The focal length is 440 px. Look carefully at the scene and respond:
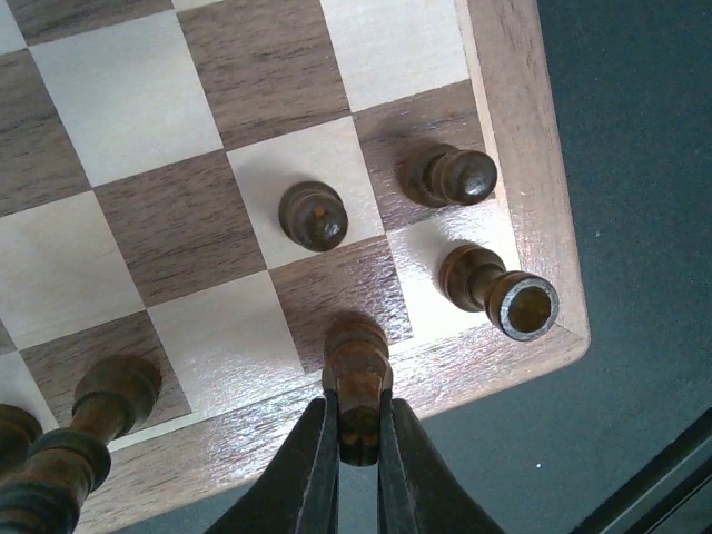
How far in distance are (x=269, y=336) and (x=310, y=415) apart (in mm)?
36

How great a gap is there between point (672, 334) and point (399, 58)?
145mm

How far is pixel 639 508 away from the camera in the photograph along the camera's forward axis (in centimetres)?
17.6

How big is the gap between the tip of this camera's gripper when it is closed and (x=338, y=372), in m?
0.012

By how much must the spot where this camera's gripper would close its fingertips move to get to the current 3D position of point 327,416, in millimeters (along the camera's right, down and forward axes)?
(-6, -7, -17)

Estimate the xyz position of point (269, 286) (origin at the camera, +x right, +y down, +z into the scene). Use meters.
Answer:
(-0.022, 0.004, 0.108)

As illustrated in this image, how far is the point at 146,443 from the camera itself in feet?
0.367

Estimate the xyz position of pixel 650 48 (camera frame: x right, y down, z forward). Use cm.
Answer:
(9.3, -7.1, 13.8)

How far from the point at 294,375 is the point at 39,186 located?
0.239 ft

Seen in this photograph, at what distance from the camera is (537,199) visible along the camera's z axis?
0.115 m

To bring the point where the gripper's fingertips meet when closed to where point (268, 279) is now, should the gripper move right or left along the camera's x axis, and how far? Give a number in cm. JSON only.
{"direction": "left", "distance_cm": 2.3}

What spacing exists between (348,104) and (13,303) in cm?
9.0

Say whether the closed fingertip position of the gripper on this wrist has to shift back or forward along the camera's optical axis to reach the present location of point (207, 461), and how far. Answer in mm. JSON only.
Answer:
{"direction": "forward", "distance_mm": 20}

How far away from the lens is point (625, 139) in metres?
0.143

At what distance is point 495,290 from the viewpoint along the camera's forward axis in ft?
0.297

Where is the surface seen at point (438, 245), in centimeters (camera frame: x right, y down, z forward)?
(2.1, -0.6, 11.4)

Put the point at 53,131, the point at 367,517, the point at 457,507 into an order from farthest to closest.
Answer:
the point at 367,517
the point at 53,131
the point at 457,507

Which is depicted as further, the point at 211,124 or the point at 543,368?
the point at 543,368

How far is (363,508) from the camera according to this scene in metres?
0.155

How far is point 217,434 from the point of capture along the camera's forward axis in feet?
0.376

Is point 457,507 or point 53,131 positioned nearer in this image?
point 457,507

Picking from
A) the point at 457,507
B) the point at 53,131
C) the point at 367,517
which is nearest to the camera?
the point at 457,507

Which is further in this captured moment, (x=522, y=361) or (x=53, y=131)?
(x=522, y=361)

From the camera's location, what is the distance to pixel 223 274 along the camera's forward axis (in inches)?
4.16

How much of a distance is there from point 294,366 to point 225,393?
0.019m

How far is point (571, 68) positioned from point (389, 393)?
115 millimetres

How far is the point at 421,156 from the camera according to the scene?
0.339 ft
